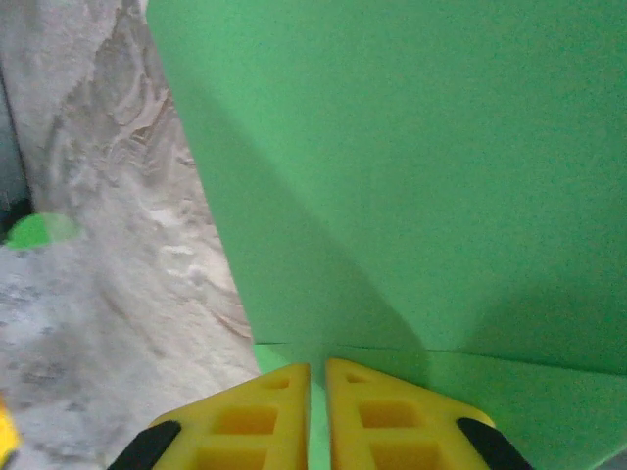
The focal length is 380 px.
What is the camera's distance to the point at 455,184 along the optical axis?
61mm

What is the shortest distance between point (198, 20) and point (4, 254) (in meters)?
0.599

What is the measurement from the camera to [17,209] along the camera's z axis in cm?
41.5

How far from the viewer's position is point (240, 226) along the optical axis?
4.30 inches

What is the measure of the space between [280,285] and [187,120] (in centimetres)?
5.8

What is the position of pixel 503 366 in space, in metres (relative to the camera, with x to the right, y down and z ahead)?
(0.031, 0.022, 0.063)

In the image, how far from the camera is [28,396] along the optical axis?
51.7 cm

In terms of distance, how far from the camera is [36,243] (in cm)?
39.2

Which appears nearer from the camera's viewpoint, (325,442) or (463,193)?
(463,193)

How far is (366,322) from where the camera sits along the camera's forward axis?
8.3cm

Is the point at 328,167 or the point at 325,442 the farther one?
the point at 325,442

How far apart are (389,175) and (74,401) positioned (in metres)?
0.649

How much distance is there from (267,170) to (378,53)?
0.131ft

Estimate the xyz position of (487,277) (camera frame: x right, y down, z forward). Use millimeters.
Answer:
(28, 7, 61)

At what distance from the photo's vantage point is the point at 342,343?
9.0cm

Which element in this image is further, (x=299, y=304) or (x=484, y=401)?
(x=299, y=304)

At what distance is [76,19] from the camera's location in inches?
6.79

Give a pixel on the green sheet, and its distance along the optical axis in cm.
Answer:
[421,167], 6.5 cm
